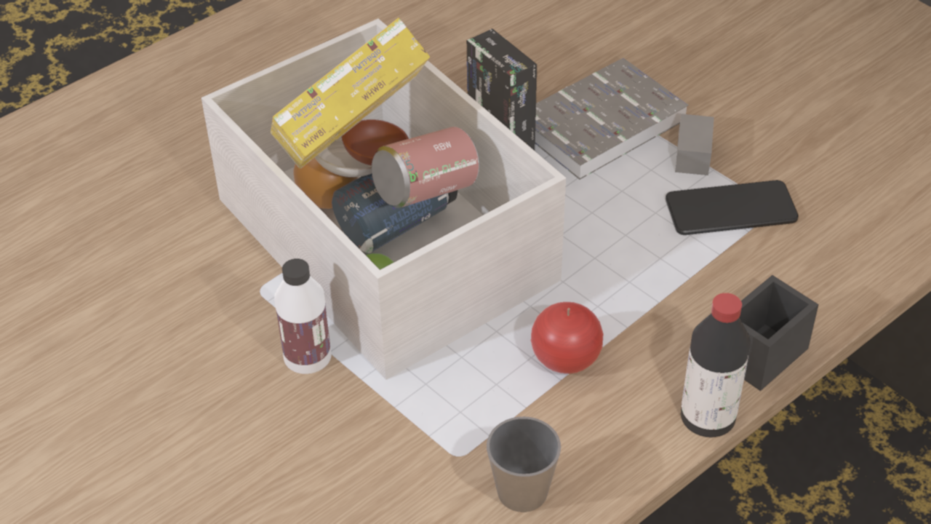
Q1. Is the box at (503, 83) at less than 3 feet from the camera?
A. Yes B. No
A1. B

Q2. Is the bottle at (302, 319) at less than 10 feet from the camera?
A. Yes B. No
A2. A

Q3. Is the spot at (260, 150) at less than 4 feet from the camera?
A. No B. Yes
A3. A

